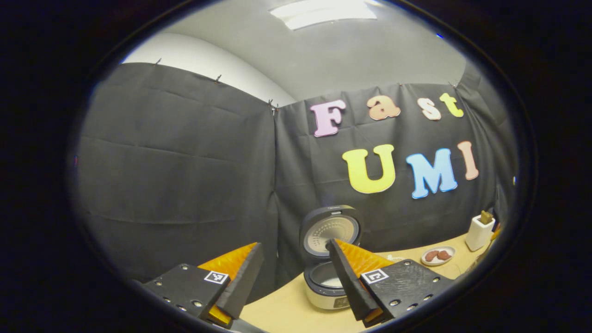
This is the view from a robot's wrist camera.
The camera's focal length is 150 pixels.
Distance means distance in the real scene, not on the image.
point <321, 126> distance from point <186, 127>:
94 cm
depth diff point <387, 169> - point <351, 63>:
-101 cm
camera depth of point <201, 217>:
62 cm
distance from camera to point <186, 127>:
64 cm
